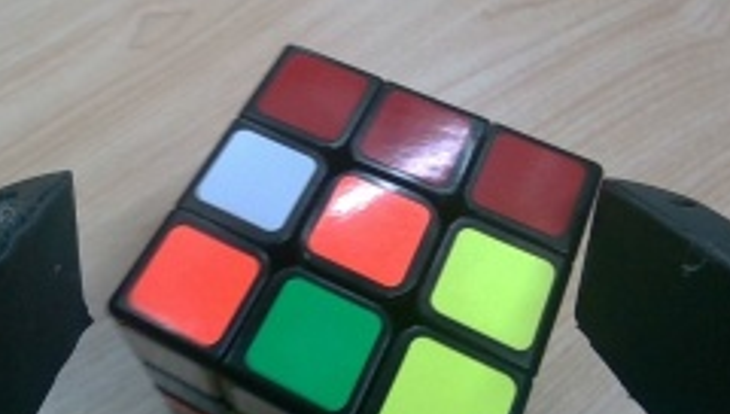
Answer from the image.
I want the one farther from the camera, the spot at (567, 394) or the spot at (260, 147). The spot at (567, 394).
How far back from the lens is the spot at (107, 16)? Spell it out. Nineteen centimetres.
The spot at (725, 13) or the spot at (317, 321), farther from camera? The spot at (725, 13).
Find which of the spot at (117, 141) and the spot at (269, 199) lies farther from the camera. The spot at (117, 141).
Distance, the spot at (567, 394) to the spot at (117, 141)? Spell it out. Twelve centimetres.
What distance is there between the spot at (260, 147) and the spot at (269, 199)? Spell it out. One centimetre.
